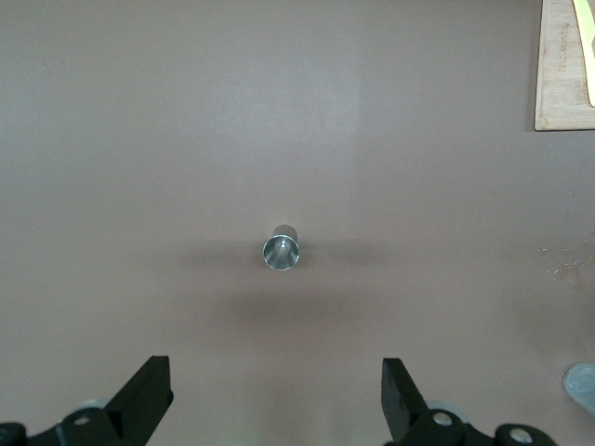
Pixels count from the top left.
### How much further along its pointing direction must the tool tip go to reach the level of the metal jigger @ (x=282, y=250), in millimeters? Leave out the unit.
326

